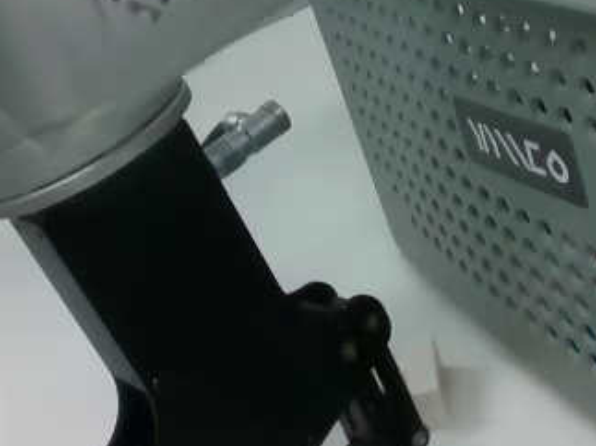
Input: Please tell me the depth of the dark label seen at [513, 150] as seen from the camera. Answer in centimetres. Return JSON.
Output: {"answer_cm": 29.9}
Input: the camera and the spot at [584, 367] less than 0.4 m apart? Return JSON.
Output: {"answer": true}
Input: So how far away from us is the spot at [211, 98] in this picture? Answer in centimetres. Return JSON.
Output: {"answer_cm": 68.4}
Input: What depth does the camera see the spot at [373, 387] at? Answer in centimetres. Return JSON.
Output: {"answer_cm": 29.6}
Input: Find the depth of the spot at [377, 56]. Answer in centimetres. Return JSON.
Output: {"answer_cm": 36.1}
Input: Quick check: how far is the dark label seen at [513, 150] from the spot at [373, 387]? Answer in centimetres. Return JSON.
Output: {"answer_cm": 7.4}
